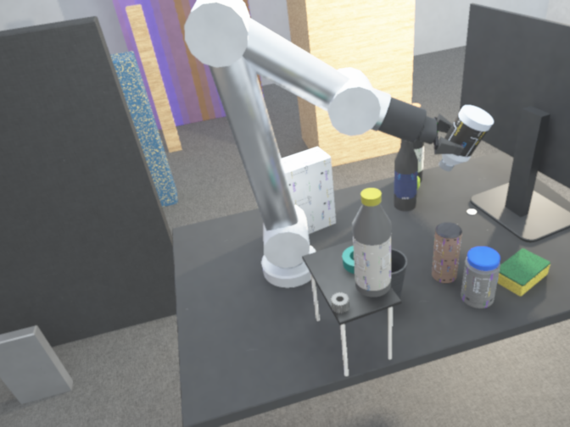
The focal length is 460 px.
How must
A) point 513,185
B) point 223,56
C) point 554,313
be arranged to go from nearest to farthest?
1. point 223,56
2. point 554,313
3. point 513,185

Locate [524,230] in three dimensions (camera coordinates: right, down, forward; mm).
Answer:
(577, 42, 1089)

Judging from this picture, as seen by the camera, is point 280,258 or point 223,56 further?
point 280,258

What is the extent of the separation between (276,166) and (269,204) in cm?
8.4

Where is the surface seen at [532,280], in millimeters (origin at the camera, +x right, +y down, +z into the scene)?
(514, 140, 940)

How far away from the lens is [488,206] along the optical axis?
1185 millimetres

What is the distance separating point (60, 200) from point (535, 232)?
1.410 m

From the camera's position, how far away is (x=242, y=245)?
1201 millimetres

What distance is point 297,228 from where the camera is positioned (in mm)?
990

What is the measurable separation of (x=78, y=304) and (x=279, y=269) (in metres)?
1.086

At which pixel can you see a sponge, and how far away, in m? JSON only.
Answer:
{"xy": [522, 271], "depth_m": 0.950}

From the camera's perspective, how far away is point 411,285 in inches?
39.61

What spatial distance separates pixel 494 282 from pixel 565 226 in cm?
34.5

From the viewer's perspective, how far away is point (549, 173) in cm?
103.8

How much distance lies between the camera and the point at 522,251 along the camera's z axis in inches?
39.33

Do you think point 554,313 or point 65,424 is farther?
point 65,424

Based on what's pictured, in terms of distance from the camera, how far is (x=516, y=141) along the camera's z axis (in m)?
1.105

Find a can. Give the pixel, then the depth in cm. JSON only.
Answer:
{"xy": [446, 252], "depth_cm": 94.3}

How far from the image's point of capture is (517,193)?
111.6cm

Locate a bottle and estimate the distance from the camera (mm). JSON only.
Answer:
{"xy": [405, 177], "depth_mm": 1169}
